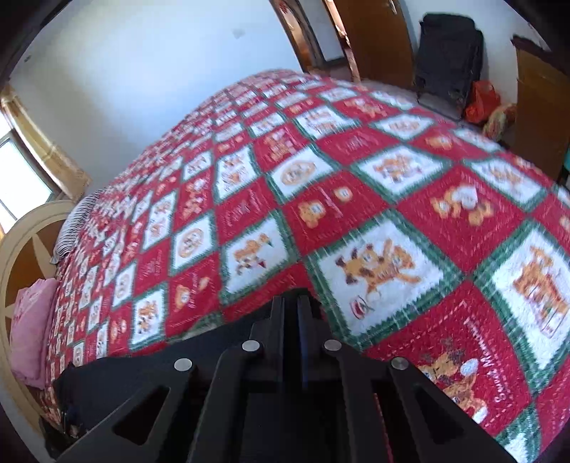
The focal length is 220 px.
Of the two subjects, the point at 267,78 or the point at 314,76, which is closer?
the point at 314,76

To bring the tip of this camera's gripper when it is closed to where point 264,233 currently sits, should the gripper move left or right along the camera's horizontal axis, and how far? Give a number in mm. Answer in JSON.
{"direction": "left", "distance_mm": 27}

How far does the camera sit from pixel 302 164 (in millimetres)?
308

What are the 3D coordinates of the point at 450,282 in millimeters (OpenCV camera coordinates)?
(107, 25, 113)

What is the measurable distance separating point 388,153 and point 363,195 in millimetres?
87

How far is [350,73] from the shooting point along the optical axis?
280.0 cm

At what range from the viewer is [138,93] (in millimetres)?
1406

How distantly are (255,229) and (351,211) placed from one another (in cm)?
11.9

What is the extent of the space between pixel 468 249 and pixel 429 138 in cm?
19.7

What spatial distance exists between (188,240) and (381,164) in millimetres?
298

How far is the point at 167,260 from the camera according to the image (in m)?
0.32

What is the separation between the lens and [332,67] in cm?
289.8

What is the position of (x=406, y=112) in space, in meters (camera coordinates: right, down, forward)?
(0.221, -0.246, 0.307)

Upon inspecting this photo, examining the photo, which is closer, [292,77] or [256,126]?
[256,126]

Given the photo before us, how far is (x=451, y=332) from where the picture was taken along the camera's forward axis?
9.4cm

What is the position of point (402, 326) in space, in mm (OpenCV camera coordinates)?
(72, 51, 117)

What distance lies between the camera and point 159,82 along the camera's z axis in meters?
1.43

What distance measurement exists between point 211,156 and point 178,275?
0.32 meters

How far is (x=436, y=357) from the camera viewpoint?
0.299 feet

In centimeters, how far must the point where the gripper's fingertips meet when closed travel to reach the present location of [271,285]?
7.3

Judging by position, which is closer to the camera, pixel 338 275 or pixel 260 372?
pixel 260 372

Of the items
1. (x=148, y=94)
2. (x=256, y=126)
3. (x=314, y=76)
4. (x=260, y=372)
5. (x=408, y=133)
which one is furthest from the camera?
(x=148, y=94)

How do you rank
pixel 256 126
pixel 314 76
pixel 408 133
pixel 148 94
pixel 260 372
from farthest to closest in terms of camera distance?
pixel 148 94 > pixel 314 76 > pixel 256 126 > pixel 408 133 > pixel 260 372

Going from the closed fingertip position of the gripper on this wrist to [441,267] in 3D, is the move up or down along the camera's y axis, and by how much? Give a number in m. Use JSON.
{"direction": "up", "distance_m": 0.021}

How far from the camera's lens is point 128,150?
1774mm

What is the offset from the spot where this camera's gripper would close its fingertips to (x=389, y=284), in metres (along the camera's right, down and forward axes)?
(0.071, -0.008, 0.012)

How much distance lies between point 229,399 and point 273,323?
4.7 cm
